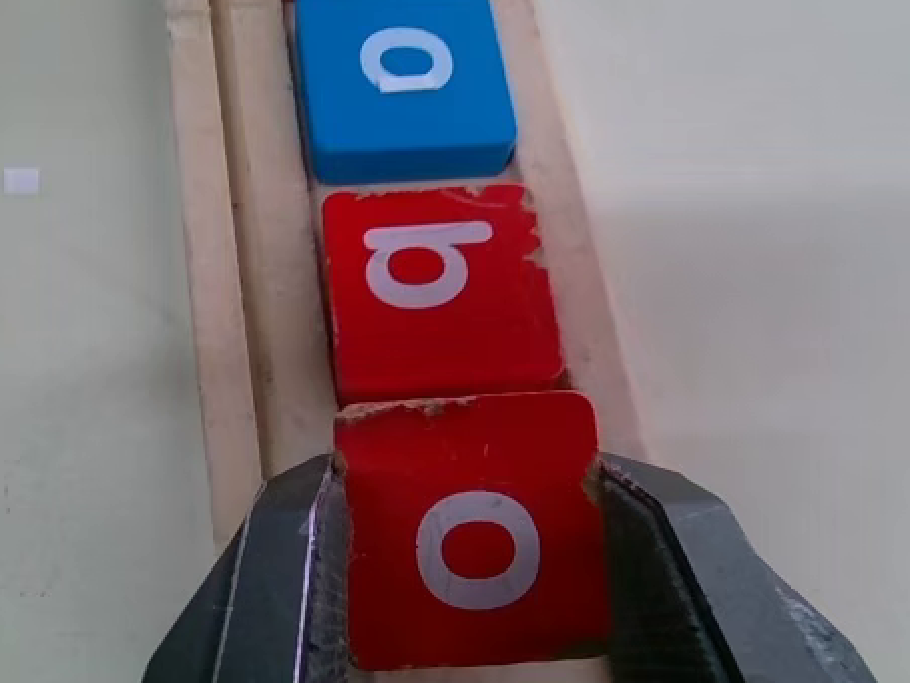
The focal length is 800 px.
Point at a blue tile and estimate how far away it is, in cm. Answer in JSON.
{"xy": [376, 131], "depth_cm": 11.6}
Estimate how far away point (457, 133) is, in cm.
11.8
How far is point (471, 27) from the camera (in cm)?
12.3
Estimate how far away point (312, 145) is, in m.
0.116
